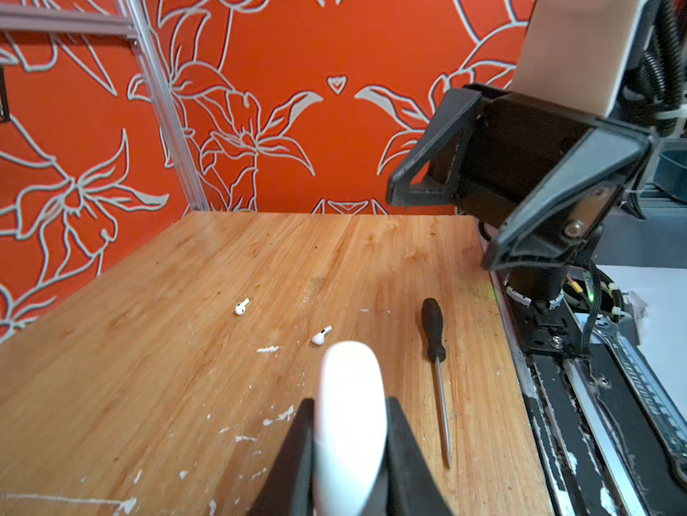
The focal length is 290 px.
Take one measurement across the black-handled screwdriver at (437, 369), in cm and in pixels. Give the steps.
Actual size ≈ 17.5 cm
Edges: (430, 298), (448, 467)
Size in the image = √((448 − 430)² + (467 − 298)²) = 170 px
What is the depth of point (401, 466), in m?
0.067
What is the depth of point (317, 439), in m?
0.073
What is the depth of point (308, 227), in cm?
63.9
